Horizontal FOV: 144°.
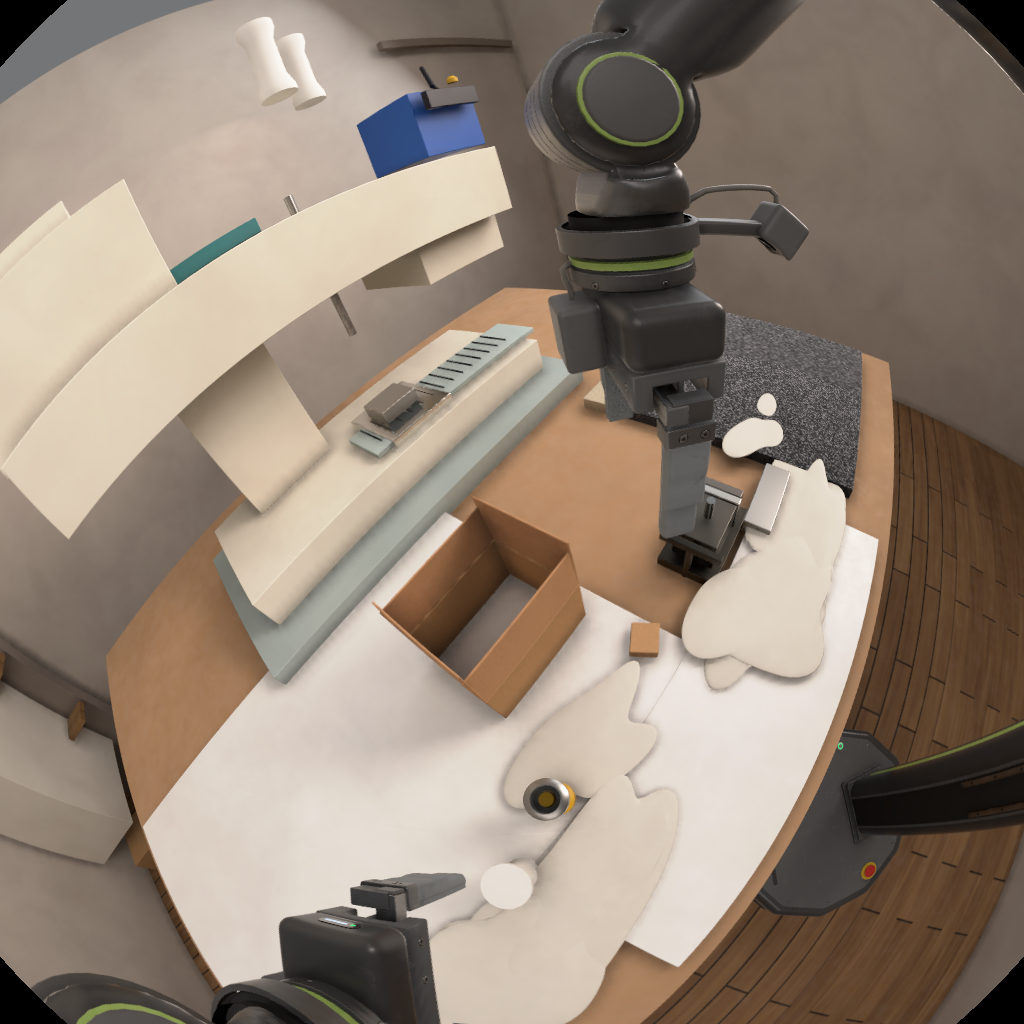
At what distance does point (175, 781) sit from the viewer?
513 millimetres

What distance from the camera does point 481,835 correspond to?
40.5cm

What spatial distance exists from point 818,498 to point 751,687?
35.8cm

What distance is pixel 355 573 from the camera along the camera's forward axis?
69.3 centimetres

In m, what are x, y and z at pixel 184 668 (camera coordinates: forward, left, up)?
(0.701, 0.777, -0.371)

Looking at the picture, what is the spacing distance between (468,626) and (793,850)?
3.122ft

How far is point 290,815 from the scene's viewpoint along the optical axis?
45.0cm

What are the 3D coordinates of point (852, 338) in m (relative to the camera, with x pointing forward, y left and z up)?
(1.595, -1.925, 0.981)

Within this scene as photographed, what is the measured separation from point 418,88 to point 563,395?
1913 millimetres

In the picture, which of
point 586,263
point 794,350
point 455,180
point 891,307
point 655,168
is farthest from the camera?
point 891,307

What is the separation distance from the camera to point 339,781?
1.583ft

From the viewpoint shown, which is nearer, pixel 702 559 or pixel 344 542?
pixel 702 559

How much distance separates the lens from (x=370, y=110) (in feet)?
3.69

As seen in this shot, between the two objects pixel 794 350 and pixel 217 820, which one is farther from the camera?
pixel 794 350

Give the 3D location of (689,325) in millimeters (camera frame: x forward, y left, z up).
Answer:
(143, -72, 76)

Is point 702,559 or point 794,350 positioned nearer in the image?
point 702,559

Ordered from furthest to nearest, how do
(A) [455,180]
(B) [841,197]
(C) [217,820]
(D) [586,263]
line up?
(B) [841,197] → (A) [455,180] → (C) [217,820] → (D) [586,263]

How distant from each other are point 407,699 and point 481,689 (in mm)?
205

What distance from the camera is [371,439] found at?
2.559 ft

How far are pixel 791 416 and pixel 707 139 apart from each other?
1895 mm

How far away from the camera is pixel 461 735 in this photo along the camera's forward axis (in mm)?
503

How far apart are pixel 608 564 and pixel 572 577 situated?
0.18 metres

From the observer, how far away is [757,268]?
173.5 centimetres
